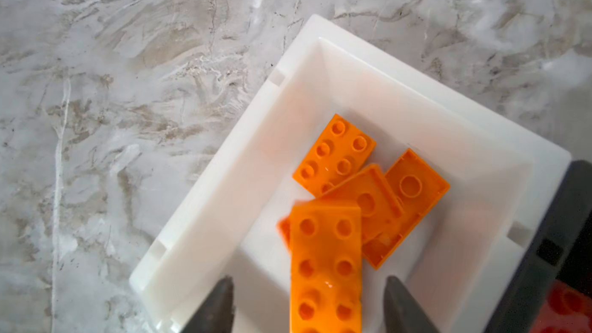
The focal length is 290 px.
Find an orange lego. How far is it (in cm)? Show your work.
Location: (325, 224)
Opposite edges: (291, 285), (361, 285)
Span in pixels = 361 - 291 = 70 px
True span ≈ 3.5 cm
Depth = focal length × true span / span in pixels = 290 × 3.5 / 70 = 14.5 cm
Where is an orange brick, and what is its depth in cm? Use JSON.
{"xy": [364, 189], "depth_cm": 16.1}
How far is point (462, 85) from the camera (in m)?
0.195
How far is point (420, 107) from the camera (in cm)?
12.8
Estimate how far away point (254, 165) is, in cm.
14.8
